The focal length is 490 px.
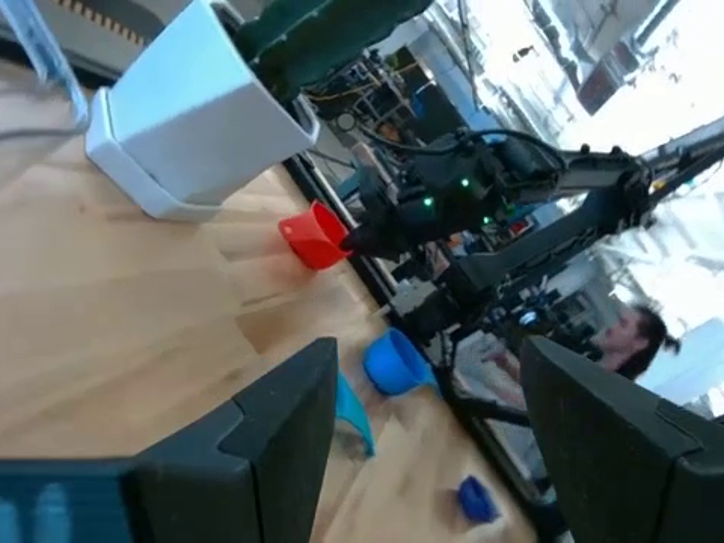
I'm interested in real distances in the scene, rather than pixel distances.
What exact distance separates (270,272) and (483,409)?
0.43m

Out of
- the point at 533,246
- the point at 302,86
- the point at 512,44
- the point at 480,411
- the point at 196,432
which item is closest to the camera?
the point at 196,432

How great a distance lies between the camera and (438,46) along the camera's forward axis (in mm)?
4648

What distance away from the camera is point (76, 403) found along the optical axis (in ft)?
0.82

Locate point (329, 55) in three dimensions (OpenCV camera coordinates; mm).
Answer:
(-25, -168, 381)

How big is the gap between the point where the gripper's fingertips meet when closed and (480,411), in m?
0.70

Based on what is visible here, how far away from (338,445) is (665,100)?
14.179 ft

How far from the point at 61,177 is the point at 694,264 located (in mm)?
4974

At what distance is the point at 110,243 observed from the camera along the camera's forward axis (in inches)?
13.55

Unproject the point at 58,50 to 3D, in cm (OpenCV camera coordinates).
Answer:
(-13.1, -9.5, 21.8)

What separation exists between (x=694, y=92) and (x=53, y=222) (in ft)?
13.84

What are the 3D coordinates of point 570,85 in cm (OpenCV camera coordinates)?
(194.6, -173.5, 443.5)

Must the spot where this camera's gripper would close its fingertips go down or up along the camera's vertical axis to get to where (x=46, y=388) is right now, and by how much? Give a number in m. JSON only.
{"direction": "down", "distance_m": 0.037}

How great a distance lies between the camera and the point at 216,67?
0.35 meters

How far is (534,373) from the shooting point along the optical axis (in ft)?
0.32

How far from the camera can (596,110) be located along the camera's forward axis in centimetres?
434.3

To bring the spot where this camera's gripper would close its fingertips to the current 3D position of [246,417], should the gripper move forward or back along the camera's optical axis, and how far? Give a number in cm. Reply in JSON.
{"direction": "back", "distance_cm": 3.9}

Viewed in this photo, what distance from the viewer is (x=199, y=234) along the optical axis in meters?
0.45

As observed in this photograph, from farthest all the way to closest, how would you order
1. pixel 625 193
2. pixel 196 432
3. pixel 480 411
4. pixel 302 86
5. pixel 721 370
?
pixel 721 370
pixel 480 411
pixel 625 193
pixel 302 86
pixel 196 432

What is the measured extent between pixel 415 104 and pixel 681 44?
2.19 meters

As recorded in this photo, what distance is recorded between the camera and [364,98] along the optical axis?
4.76 m

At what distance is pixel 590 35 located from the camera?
4.13 metres

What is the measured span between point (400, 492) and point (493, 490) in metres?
0.29

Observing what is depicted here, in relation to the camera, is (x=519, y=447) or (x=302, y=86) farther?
(x=519, y=447)

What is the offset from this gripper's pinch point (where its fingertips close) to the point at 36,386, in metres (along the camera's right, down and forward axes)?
(-0.171, 0.035, 0.132)

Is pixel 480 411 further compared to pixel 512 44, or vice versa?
pixel 512 44

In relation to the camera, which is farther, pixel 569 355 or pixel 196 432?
pixel 569 355
